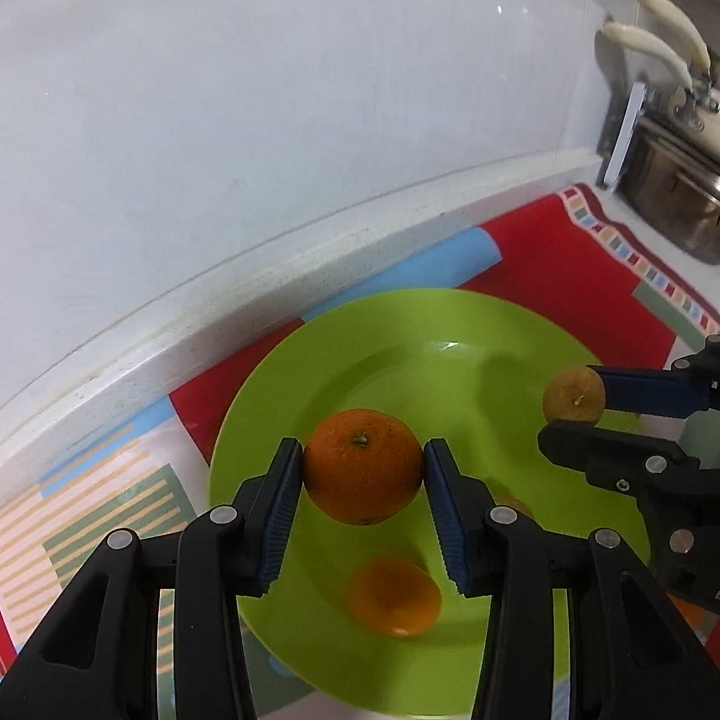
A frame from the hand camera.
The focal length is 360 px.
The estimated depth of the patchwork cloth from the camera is 25.4 cm.
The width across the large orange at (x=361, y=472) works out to 3.6 cm.
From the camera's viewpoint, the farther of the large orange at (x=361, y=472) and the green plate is the green plate.
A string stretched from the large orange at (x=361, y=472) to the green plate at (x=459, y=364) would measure 11.0 cm.
